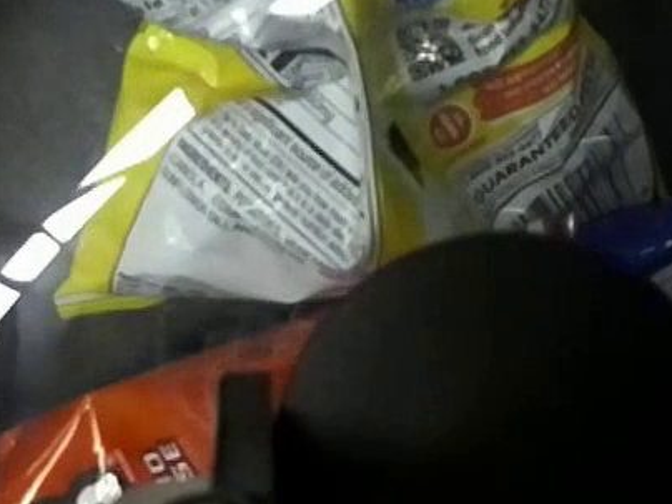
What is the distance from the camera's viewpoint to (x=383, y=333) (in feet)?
0.51

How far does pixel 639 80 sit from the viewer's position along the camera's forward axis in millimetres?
265

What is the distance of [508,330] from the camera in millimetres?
154

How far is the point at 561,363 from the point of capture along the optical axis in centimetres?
15.3

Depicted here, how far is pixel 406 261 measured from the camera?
0.16 meters
